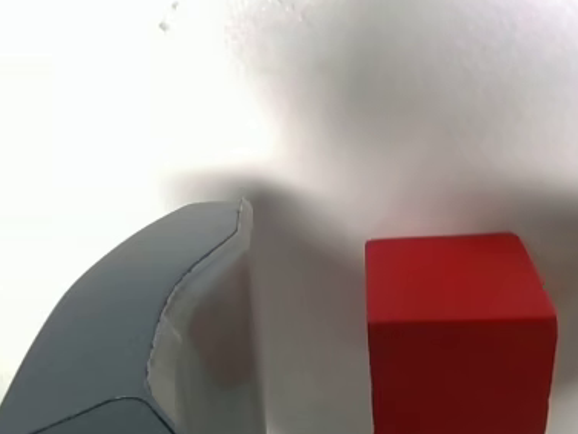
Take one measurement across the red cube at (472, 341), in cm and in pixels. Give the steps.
Real span ≈ 4.0 cm
Endpoints: (368, 341), (557, 341)
Span in the image = 557 − 368 = 189 px
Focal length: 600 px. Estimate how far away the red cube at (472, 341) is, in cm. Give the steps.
Depth = focal length × real span ÷ span in the image = 600 × 4.0 ÷ 189 = 12.7 cm
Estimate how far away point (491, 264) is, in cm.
14.7
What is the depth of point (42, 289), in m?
0.194
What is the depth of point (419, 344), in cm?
13.2
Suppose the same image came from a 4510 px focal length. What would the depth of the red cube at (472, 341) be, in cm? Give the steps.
Depth = focal length × real span ÷ span in the image = 4510 × 4.0 ÷ 189 = 95.4 cm
